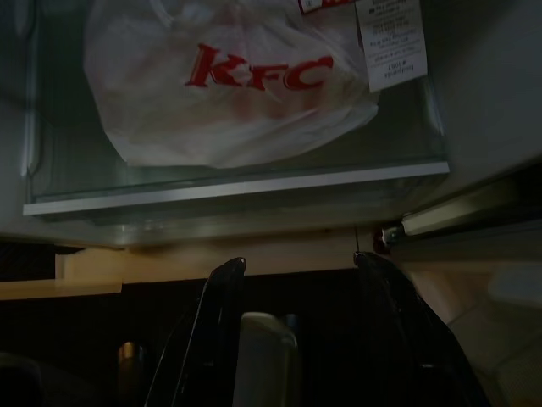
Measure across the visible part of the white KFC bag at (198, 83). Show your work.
Actual size ≈ 20.9 cm
Edge pixels: (90, 83), (367, 83)
Size in the image = 367 − 90 = 277 px
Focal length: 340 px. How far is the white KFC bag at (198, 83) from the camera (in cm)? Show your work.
Depth = focal length × actual size ÷ size in the image = 340 × 20.9 ÷ 277 = 25.7 cm
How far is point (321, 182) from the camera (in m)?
0.313
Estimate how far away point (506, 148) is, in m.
0.238
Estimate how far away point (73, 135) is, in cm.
33.6
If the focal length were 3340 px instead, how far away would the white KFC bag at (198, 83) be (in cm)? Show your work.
Depth = focal length × actual size ÷ size in the image = 3340 × 20.9 ÷ 277 = 252.0 cm
